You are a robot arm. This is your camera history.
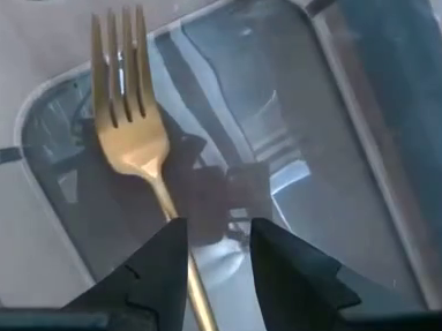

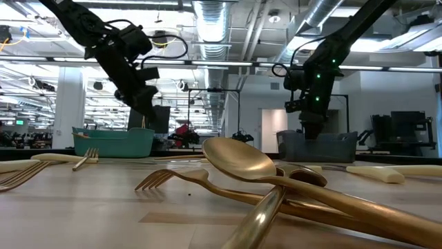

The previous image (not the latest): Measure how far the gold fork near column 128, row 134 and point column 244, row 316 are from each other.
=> It comes to 9 centimetres.
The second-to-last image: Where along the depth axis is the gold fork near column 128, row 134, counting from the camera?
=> It's 12 centimetres away.
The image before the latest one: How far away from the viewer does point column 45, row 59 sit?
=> Roughly 13 centimetres.
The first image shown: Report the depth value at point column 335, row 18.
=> It's roughly 15 centimetres from the lens.
